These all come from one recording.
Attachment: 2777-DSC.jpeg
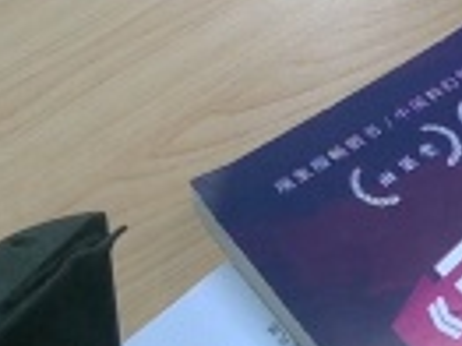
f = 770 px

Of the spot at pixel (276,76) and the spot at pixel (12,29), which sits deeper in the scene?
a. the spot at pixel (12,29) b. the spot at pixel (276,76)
a
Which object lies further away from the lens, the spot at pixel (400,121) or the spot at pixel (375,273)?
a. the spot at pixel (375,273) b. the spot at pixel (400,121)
b
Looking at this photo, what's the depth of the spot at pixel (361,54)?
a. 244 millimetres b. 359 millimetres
a
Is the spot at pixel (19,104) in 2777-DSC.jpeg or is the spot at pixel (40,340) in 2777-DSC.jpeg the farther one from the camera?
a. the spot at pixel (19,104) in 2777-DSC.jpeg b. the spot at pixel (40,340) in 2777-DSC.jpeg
a
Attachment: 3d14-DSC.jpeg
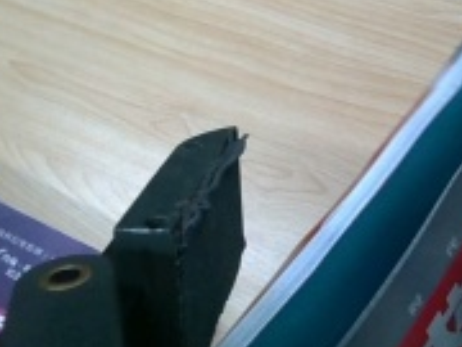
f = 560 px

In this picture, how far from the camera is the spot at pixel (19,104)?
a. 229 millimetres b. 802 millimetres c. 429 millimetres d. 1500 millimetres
c
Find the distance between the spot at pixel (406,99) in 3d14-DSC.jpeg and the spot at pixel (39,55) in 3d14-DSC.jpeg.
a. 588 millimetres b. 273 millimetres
b
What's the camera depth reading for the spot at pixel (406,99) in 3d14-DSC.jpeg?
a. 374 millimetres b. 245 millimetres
a
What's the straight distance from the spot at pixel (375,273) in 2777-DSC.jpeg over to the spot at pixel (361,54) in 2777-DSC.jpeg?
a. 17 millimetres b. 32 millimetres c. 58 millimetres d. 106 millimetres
d
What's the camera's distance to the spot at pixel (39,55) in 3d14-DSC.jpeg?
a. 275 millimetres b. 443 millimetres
b
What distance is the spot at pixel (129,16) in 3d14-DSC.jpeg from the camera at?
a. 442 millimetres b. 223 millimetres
a
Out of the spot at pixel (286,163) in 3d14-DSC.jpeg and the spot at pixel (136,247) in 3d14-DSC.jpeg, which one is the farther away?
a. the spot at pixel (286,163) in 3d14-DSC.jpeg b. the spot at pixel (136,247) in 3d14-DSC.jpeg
a
